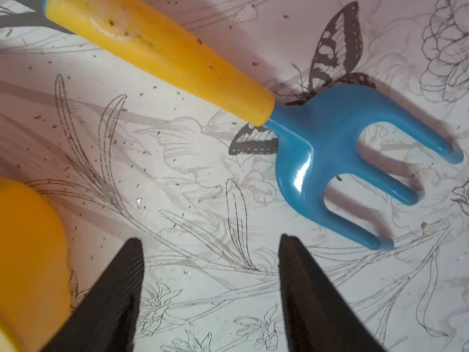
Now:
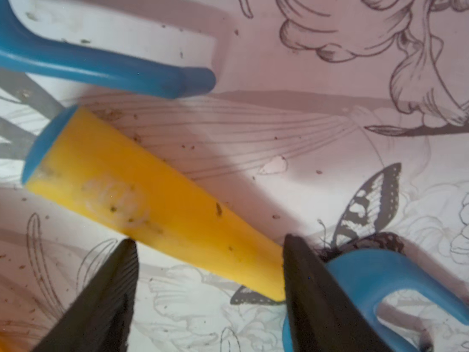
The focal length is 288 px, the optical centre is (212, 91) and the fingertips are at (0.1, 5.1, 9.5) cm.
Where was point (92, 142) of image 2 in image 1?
out of view
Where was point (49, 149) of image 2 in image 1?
out of view
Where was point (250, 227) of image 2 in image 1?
[233, 67]
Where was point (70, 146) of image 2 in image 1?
out of view
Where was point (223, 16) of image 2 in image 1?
out of view
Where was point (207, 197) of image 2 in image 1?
[189, 33]
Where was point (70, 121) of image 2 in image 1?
out of view
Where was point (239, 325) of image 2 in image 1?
[240, 176]
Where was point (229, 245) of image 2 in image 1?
[209, 64]
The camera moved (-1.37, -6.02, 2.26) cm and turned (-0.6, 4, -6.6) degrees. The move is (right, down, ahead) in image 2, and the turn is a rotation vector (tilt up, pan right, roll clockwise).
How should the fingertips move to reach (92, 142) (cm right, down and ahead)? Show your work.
Match in image 1: out of view, so can't triangulate
Estimated depth ≈ 8.1 cm
Right of the camera = (x - centre x) · depth / focal length = (92 - 212) · 8.1 / 288 = -3.4 cm
Down from the camera = (y - centre y) · depth / focal length = (142 - 91) · 8.1 / 288 = 1.4 cm
Offset = (right, down, depth) - fingertips = (-3.4, 1.4, 8.1) - (0.1, 5.1, 9.5) = (-3.5, -3.7, -1.4) cm
Would closing now pinch that exact spot? no
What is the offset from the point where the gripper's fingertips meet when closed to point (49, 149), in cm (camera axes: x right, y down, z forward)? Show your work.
Match in image 1: out of view, so can't triangulate
Estimated depth ≈ 7.6 cm
Right of the camera = (x - centre x) · depth / focal length = (49 - 212) · 7.6 / 288 = -4.3 cm
Down from the camera = (y - centre y) · depth / focal length = (149 - 91) · 7.6 / 288 = 1.5 cm
Offset = (right, down, depth) - fingertips = (-4.3, 1.5, 7.6) - (0.1, 5.1, 9.5) = (-4.4, -3.6, -1.9) cm
Would closing now pinch that exact spot? no
